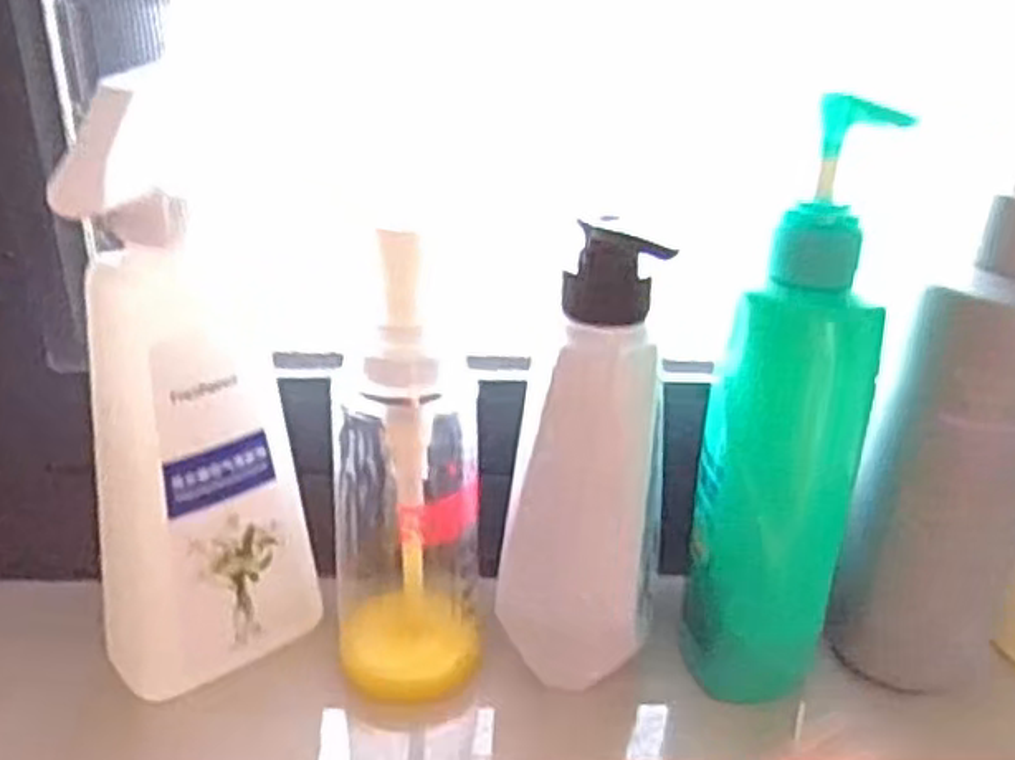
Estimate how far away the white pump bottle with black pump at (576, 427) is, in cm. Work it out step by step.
Endpoints: (611, 221), (561, 688)
True size: about 18.9 cm
Apparent size = sqrt((611 - 561)^2 + (688 - 221)^2) = 470 px
Focal length: about 1010 px
Depth = focal length * true size / apparent size = 1010 * 18.9 / 470 = 40.6 cm
